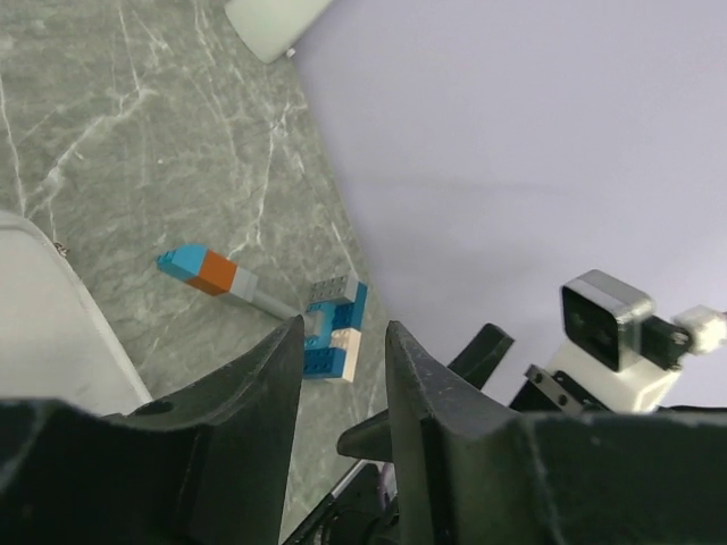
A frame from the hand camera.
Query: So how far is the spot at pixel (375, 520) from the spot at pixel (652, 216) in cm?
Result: 46.8cm
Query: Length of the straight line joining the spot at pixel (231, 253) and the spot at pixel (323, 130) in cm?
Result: 27.6cm
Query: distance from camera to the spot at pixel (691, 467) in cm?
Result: 3.1cm
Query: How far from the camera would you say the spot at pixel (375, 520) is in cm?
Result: 50.6cm
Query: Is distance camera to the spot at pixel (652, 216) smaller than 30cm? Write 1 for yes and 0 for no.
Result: 0
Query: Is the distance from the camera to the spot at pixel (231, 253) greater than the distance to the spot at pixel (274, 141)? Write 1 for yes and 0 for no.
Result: 0
